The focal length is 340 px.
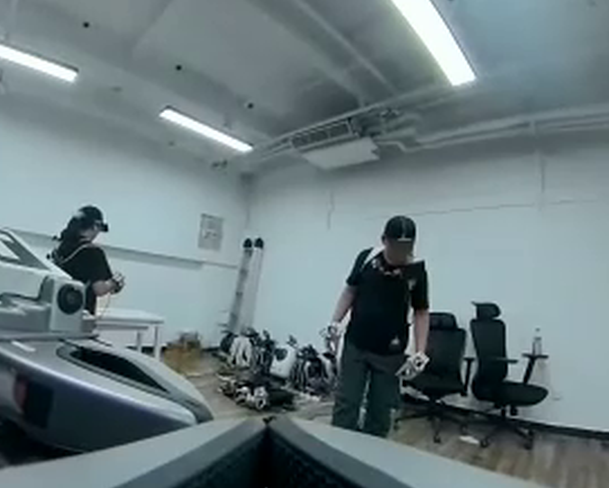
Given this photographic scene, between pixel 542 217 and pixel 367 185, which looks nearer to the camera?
pixel 542 217

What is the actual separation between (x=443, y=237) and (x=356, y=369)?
2.356 metres

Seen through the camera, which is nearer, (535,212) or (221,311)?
(535,212)

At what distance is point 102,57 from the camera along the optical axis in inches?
114.44

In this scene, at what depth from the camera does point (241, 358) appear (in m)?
4.440

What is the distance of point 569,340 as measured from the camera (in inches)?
104.08

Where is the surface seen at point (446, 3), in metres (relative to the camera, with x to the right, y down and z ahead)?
(1.252, -2.070, 2.523)

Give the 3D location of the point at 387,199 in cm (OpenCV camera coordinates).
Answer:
(104.2, -56.4, 421.0)

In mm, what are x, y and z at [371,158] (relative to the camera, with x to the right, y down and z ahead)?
(857, -1079, 4230)

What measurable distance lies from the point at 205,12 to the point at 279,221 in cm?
325.7

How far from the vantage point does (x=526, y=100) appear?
2992 mm

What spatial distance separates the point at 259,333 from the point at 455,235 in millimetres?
3174

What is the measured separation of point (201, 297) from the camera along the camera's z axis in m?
5.175

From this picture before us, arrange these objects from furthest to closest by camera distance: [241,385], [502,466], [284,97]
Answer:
[284,97]
[241,385]
[502,466]

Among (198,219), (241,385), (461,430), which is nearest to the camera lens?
(461,430)

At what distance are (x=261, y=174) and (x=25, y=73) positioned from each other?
3.866 meters

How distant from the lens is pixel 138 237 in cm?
441.1

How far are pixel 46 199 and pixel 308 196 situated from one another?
11.784ft

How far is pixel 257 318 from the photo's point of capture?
526.1cm

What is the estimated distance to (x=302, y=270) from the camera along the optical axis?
4.869 m

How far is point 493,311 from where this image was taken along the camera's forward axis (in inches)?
117.72

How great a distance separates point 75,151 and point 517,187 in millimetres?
5150

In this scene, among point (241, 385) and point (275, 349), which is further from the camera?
point (275, 349)
